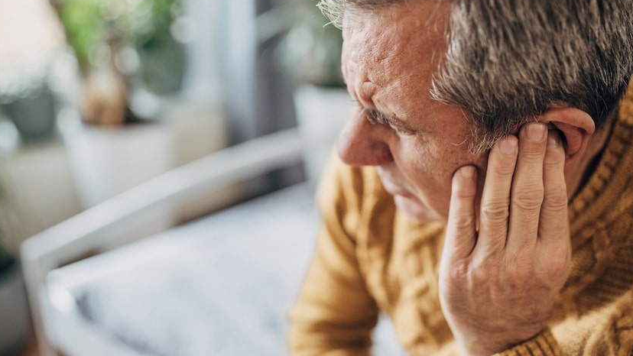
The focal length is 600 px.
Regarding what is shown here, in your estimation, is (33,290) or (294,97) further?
(294,97)

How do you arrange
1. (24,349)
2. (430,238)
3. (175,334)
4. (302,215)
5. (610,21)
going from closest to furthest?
(610,21) < (430,238) < (175,334) < (302,215) < (24,349)

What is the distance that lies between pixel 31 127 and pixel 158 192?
1.20m

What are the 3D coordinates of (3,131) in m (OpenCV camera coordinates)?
(-1.26, -0.19, 2.44)

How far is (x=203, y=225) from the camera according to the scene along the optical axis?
74.0 inches

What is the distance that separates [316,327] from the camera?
100 cm

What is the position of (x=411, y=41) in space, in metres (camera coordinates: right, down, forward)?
(0.09, -0.13, 0.56)

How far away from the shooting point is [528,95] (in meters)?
0.56

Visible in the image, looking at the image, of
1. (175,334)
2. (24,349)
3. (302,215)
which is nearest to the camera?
(175,334)

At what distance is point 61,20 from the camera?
2.27m

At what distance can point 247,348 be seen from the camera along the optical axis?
1.27 metres

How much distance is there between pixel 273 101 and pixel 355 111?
7.25 feet

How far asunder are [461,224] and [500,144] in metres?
0.10

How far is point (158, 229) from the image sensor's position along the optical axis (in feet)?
8.09

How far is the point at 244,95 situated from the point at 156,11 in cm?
54

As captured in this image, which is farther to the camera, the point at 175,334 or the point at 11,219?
the point at 11,219

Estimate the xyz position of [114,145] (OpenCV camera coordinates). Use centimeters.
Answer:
(-77, -12, 232)

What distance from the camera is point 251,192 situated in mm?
3084

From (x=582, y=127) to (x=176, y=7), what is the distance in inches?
92.1

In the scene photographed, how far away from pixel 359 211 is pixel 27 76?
6.41ft

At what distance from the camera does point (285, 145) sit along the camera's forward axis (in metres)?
1.74

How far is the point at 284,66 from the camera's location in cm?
268

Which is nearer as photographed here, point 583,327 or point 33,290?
point 583,327
